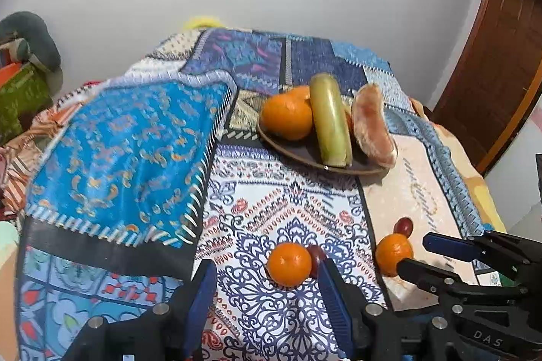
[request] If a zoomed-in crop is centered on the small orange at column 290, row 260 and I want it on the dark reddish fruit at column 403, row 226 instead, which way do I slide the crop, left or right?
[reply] right
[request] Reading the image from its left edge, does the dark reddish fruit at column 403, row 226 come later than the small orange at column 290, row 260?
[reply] yes
